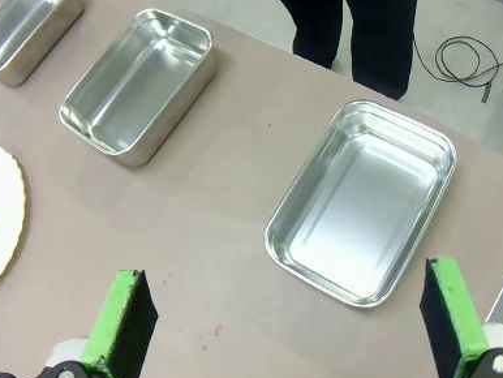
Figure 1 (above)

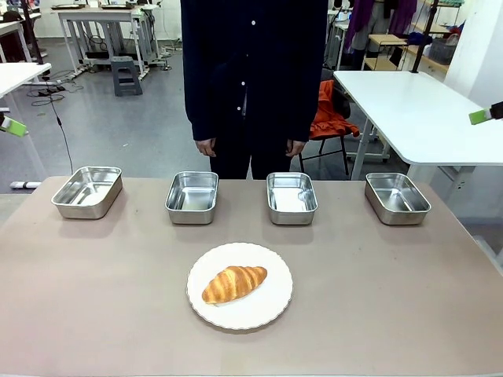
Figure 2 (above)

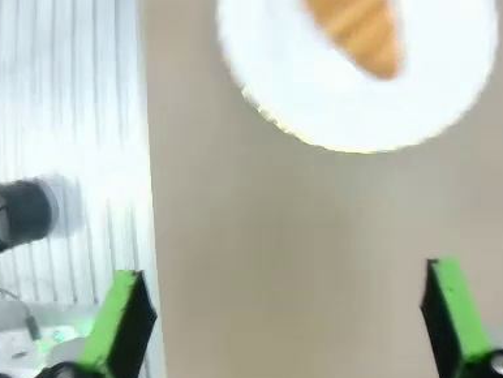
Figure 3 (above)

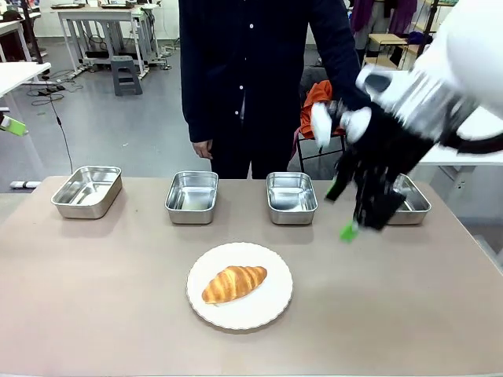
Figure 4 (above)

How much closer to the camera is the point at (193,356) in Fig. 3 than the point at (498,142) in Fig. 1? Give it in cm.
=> 94.5
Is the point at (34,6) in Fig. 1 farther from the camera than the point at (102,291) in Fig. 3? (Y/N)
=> Y.
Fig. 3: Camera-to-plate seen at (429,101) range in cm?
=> 34.7
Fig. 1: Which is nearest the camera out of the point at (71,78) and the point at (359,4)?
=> point at (71,78)
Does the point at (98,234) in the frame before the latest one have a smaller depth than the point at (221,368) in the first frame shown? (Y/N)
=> N.
